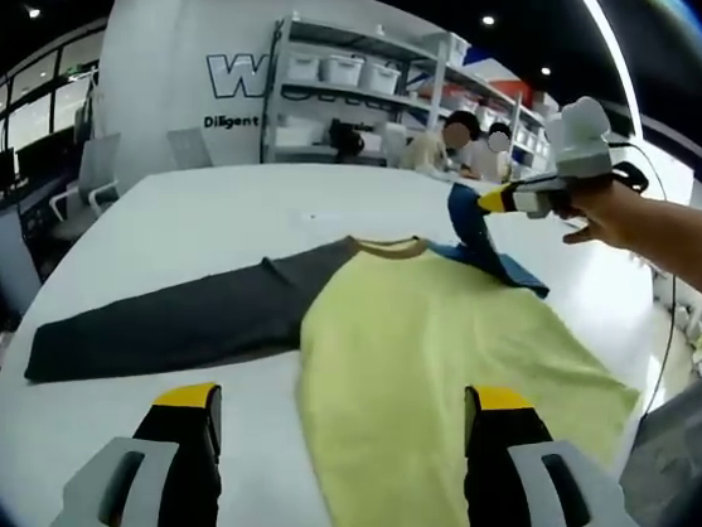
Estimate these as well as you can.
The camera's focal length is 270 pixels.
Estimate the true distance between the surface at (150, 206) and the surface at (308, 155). About 199.4 cm
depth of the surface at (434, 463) About 13.3 cm
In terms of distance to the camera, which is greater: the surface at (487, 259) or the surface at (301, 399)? The surface at (487, 259)
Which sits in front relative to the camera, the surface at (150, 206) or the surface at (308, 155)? The surface at (150, 206)
